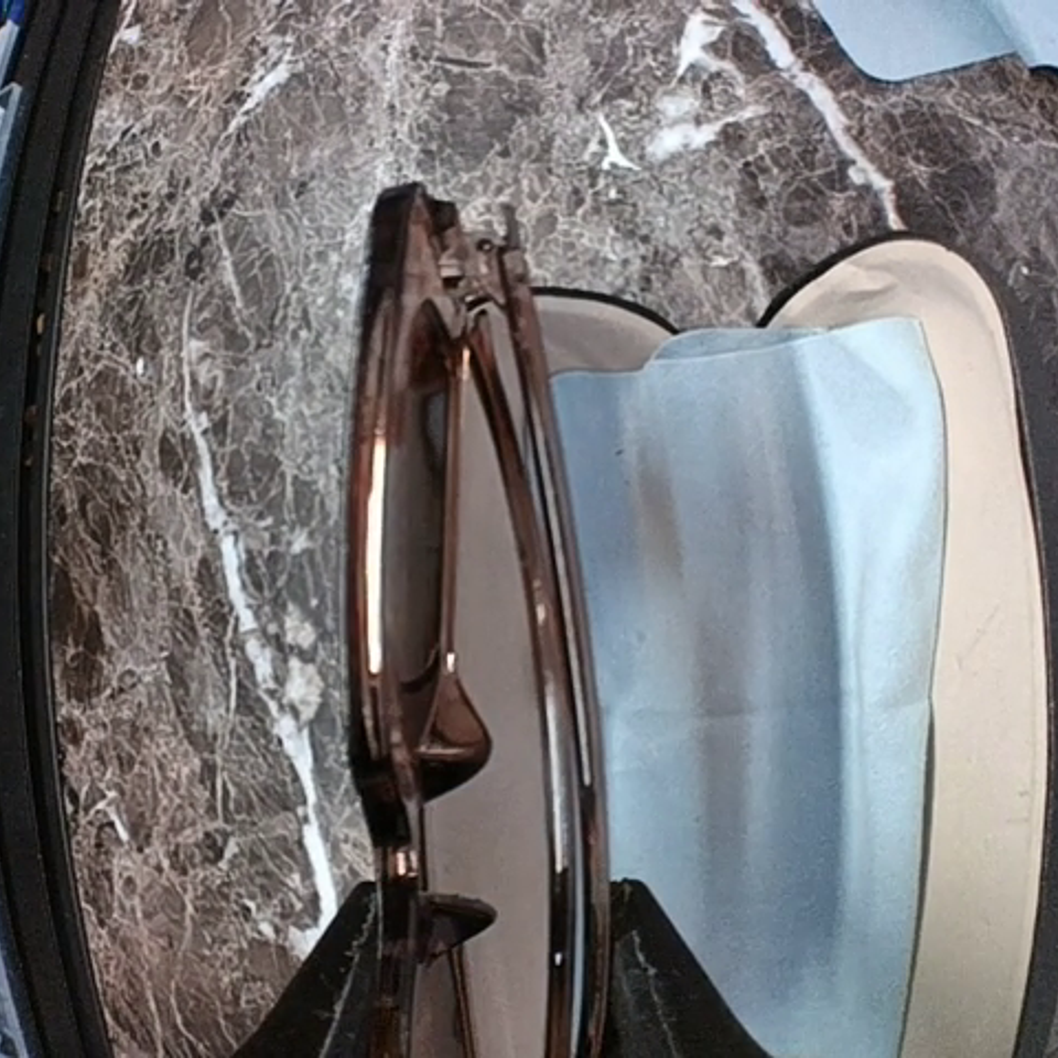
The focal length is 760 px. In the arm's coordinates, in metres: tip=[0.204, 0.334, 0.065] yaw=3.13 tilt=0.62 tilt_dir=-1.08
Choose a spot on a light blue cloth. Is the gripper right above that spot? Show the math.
Light blue cloth: at (754, 474)
Spot straight below the gripper: (499, 914)
Offset right in the picture ≈ 0.033 m
Offset up in the picture ≈ 0.063 m
Picture right, in the arm's axes = (cos(yaw), sin(yaw)) = (cos(3.13), sin(3.13)) = (-1.000, 0.012)
Picture up, in the arm's axes = (-sin(yaw), cos(yaw)) = (-0.012, -1.000)
Move = offset right × picture right + offset up × picture up = 0.033 × (-1.000, 0.012) + 0.063 × (-0.012, -1.000) = (-0.034, -0.063) m
Goal = tip + move = (0.204, 0.334) + (-0.034, -0.063) = (0.170, 0.271) m
Length of the move = √((-0.034)² + (-0.063)²) = 0.072 m
Lined up (within 0.02 m)? 0.072 ≥ 0.02, so no
